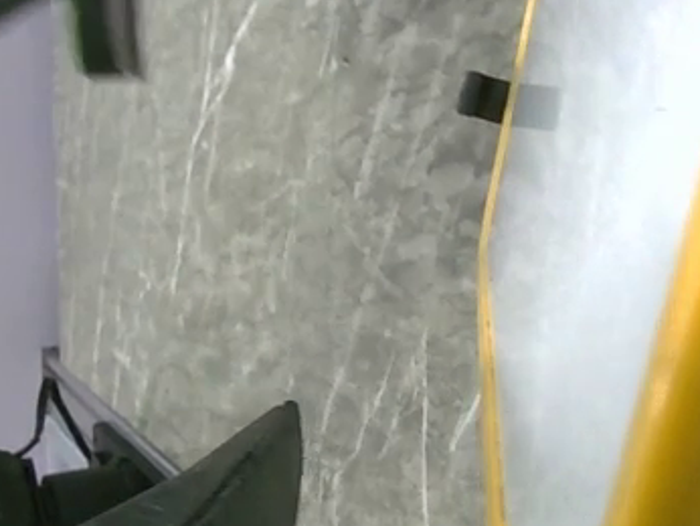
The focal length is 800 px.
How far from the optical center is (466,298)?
29.3 cm

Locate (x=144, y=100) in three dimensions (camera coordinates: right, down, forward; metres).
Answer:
(-0.141, -0.112, 0.579)

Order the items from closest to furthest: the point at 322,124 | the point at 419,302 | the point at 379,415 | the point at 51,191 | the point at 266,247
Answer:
the point at 419,302 < the point at 379,415 < the point at 322,124 < the point at 266,247 < the point at 51,191

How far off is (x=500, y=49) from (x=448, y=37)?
0.098 ft

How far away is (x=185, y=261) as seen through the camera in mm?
525

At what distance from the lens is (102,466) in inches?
24.11

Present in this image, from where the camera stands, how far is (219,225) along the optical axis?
47.9cm

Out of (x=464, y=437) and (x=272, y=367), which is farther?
(x=272, y=367)

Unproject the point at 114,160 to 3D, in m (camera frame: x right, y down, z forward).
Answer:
(-0.180, -0.077, 0.639)

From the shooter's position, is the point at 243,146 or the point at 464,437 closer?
the point at 464,437

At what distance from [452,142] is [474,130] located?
0.013 meters

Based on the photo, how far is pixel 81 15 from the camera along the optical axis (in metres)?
0.269

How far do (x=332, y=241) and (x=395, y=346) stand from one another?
0.066 metres

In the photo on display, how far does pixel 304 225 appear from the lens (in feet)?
1.290

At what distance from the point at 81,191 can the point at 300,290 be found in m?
0.390

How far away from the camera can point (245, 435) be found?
126mm

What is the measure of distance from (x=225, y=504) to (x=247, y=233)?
13.96 inches

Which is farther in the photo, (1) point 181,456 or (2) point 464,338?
(1) point 181,456

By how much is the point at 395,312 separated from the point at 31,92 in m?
0.601

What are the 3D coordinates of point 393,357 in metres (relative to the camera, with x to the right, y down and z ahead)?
(0.019, 0.040, 0.333)

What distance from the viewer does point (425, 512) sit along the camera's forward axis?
1.041 feet

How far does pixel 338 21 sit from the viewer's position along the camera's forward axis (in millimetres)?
363

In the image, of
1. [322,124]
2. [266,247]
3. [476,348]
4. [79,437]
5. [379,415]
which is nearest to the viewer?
[476,348]
